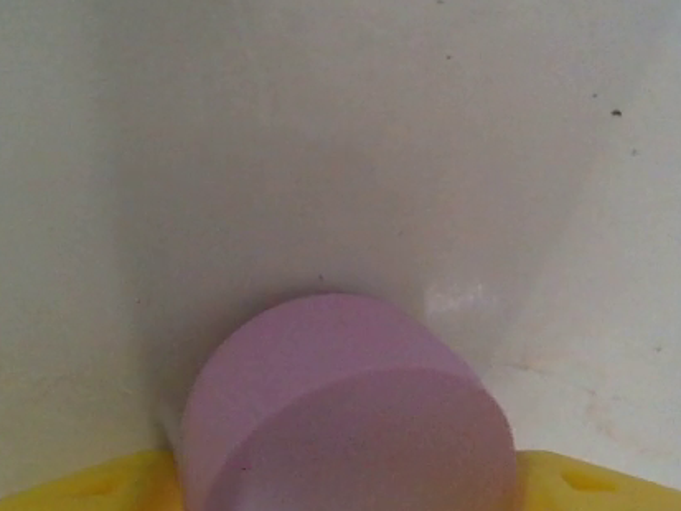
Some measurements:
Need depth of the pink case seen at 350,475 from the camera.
7.3 cm
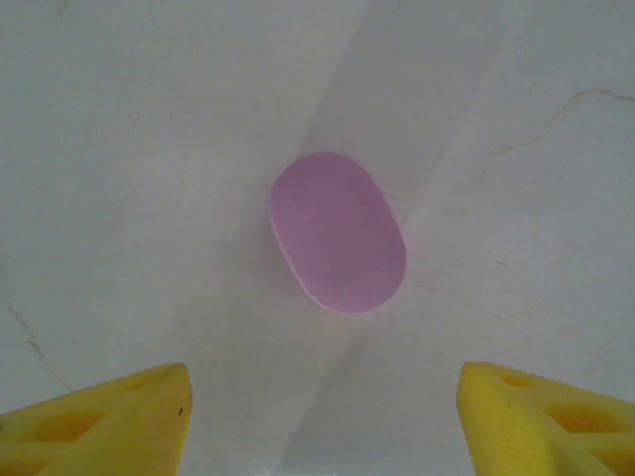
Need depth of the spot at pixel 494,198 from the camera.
17.3 cm
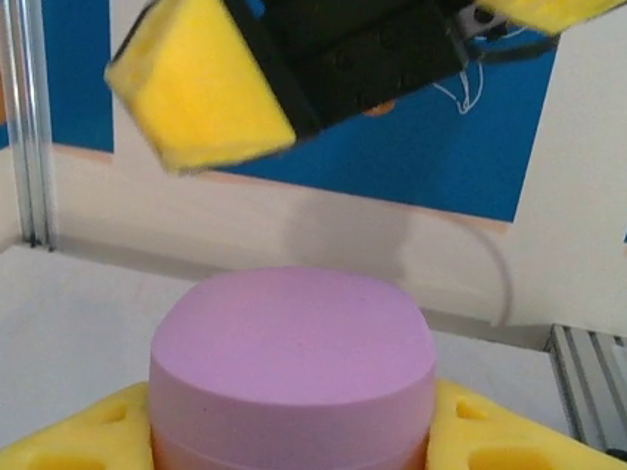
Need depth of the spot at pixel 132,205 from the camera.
81.5 cm
